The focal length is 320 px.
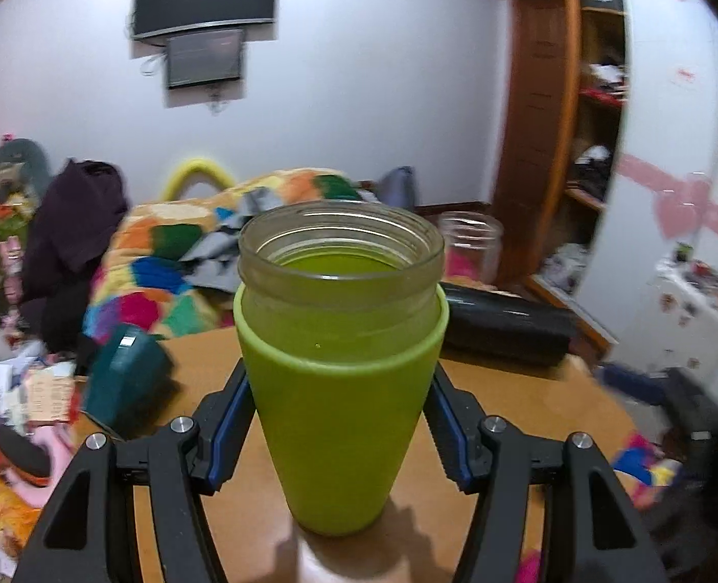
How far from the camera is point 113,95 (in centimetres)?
97.7

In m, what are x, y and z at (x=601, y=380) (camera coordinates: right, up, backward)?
(0.181, -0.066, -0.175)

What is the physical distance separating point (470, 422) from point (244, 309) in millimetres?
68

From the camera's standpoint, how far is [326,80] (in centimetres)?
145.8

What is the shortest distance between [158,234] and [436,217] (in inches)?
81.51

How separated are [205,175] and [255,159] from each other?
0.962ft

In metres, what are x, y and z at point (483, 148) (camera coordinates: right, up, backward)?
(1.016, 1.136, -2.206)

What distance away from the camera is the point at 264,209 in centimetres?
60.3

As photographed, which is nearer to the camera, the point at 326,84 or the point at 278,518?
the point at 278,518

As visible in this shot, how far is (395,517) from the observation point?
0.171 meters

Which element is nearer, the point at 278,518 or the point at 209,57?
the point at 278,518

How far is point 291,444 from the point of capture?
3.45 inches

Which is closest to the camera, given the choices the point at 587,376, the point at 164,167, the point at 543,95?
the point at 587,376

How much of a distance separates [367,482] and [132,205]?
184.5 centimetres

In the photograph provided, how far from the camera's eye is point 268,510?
170 millimetres

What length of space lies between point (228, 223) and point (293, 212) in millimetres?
607

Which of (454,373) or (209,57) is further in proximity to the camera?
(209,57)

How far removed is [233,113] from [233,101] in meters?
0.066

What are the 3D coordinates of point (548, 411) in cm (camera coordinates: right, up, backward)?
(18.1, -11.4, -24.3)

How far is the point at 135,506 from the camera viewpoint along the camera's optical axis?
0.478ft

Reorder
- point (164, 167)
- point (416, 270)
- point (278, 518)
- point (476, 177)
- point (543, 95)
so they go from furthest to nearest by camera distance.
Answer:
point (476, 177)
point (543, 95)
point (164, 167)
point (278, 518)
point (416, 270)

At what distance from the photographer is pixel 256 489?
0.183 m

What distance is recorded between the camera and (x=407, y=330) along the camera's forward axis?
0.230ft
